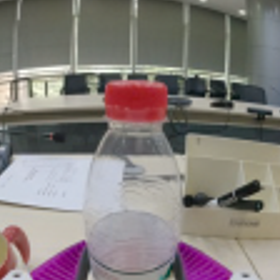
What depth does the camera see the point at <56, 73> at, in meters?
4.498 m
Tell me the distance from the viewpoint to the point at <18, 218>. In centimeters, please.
32.6 cm
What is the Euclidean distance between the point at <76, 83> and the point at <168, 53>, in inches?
93.2 in
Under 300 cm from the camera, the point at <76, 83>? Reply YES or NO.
NO
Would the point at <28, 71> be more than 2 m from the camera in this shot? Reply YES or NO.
YES
